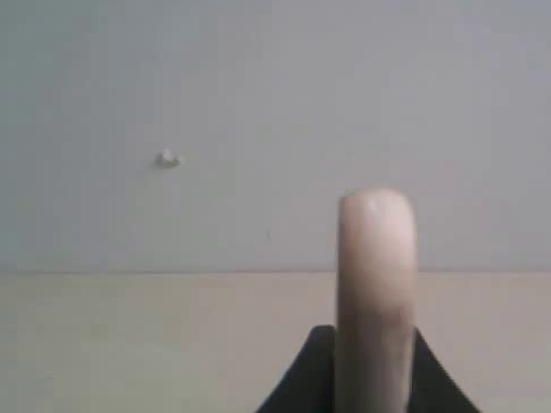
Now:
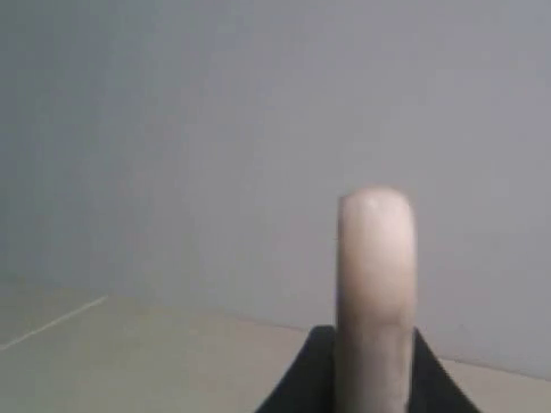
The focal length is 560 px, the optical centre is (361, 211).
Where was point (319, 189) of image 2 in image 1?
[64, 94]
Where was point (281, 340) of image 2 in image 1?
[45, 288]
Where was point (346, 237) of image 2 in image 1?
moved
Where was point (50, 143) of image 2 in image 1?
out of view
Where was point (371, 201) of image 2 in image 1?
moved
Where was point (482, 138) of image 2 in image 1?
[259, 15]
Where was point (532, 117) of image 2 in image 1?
out of view
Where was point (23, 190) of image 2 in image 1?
out of view
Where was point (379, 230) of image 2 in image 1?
moved
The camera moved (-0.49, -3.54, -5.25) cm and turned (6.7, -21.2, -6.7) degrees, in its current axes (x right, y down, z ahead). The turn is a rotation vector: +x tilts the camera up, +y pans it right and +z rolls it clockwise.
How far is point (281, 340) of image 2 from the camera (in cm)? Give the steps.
Match in image 1: (45, 288)
Lens distortion: small
Without the rotation = (45, 288) rotated by (-6.7, 21.2, 6.7) degrees = (267, 320)
Shift in y = 320 - 340 = -20 px
Pixels from centre = 320 - 211 = 109 px
Depth = (focal length * move down - pixels from centre * move ahead) / shift = (560 * (-3.54) - 109 * (-5.25)) / (-20) = (-1982.4 - (-572.25)) / (-20) = -1410.15 / (-20) = 70.5 cm
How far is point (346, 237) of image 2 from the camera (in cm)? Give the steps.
Match in image 1: it moved, so can't triangulate
Estimated depth: about 8.2 cm
